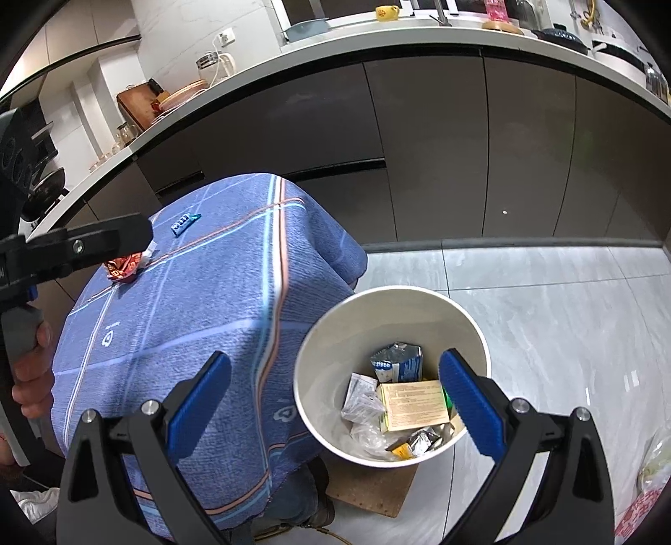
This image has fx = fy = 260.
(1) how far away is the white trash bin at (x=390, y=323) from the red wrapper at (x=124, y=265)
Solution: 16.4 inches.
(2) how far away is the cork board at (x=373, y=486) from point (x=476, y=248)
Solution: 35.4 inches.
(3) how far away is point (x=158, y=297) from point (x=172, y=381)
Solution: 5.2 inches.
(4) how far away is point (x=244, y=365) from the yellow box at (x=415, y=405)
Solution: 10.5 inches.
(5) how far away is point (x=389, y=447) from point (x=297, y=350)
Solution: 8.8 inches.
